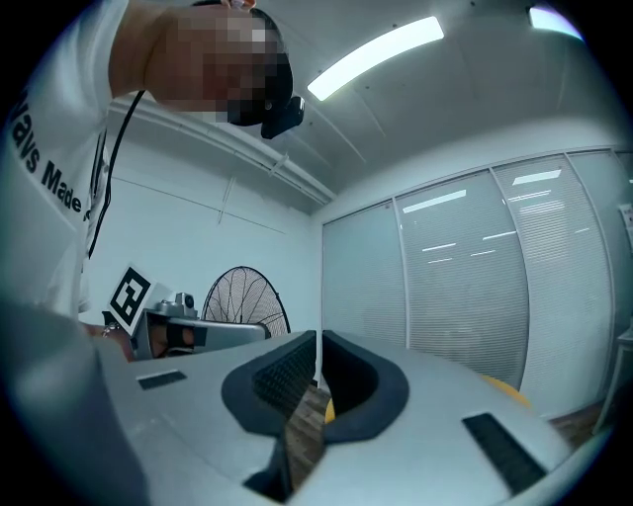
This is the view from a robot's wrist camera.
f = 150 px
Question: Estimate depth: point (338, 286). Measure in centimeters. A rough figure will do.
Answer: 183 centimeters

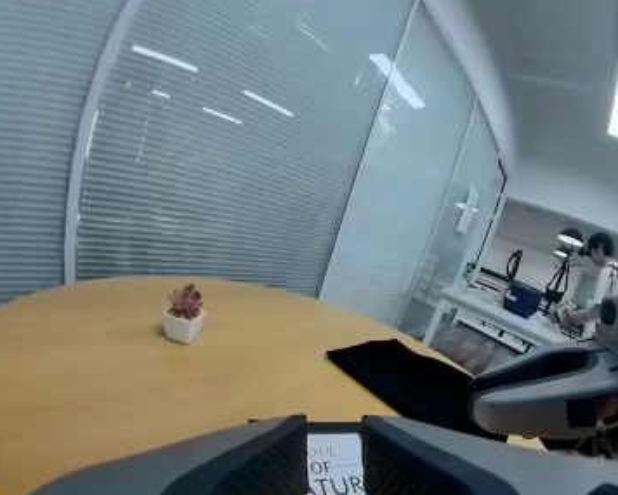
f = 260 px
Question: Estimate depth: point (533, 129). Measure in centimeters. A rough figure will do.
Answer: 314 centimeters

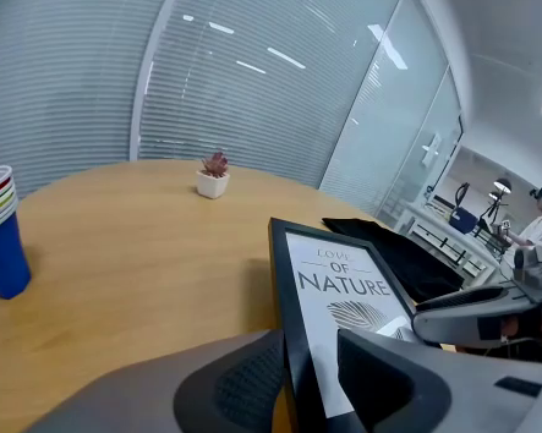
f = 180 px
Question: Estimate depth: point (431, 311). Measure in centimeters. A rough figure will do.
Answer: 10 centimeters

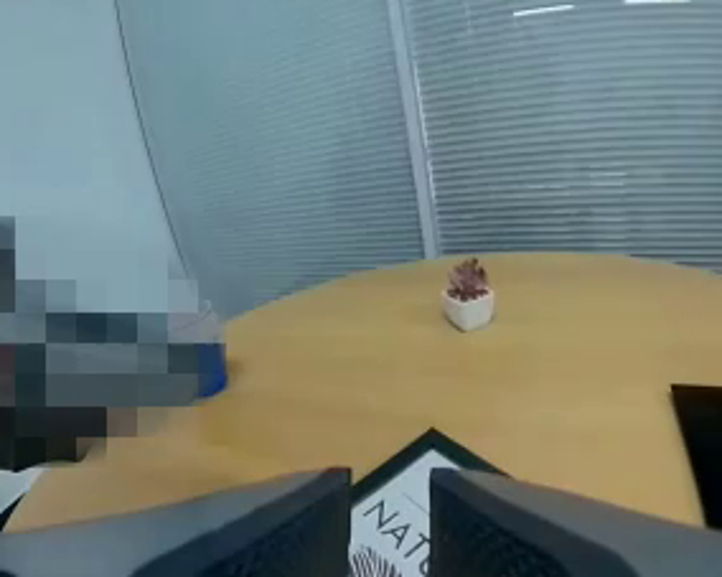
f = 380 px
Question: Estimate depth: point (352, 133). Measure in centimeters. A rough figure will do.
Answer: 103 centimeters

